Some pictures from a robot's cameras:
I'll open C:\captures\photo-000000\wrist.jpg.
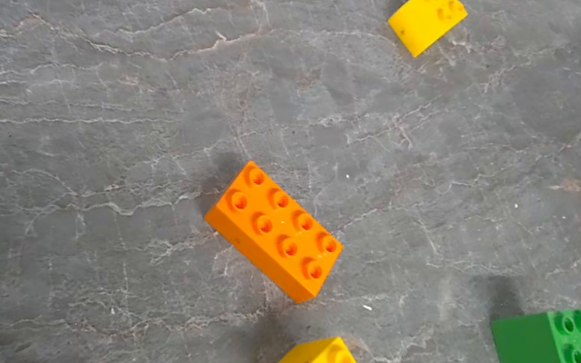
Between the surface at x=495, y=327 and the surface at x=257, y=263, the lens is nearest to the surface at x=257, y=263.
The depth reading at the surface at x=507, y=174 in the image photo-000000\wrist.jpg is 370 millimeters.
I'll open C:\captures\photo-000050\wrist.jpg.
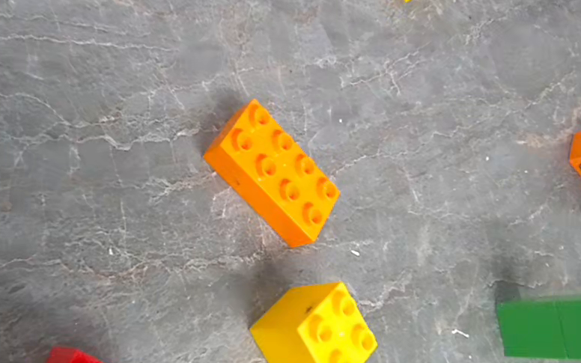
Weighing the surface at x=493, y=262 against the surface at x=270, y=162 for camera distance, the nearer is the surface at x=270, y=162.
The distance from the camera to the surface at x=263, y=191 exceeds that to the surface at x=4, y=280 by 57 millimeters.
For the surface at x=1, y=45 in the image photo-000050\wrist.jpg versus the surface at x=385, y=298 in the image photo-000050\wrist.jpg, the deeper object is the surface at x=385, y=298 in the image photo-000050\wrist.jpg.
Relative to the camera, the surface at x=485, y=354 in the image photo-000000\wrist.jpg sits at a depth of 305 millimeters.
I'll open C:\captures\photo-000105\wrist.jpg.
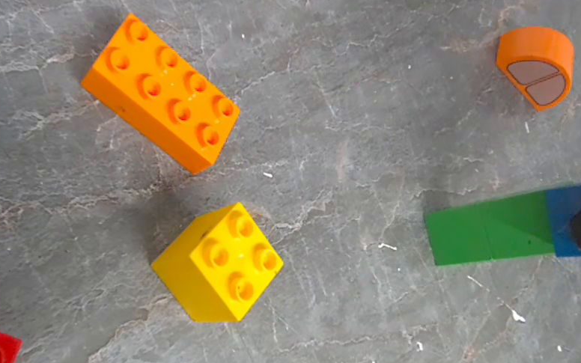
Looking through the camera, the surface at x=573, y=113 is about 498 millimeters away.
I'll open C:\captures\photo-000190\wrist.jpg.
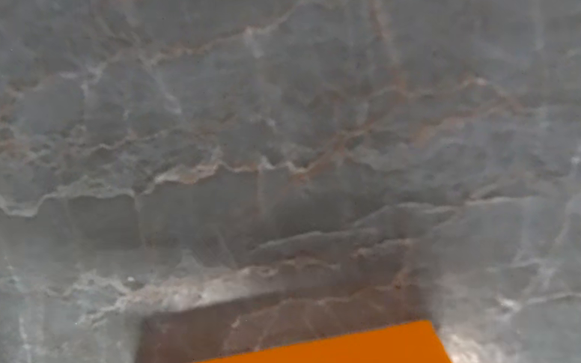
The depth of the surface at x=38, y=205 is 92 millimeters.
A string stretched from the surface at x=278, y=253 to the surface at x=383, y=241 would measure 20 millimeters.
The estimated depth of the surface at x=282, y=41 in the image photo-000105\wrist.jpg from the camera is 286 millimeters.
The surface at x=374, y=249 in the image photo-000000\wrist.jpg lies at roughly 292 millimeters from the camera.
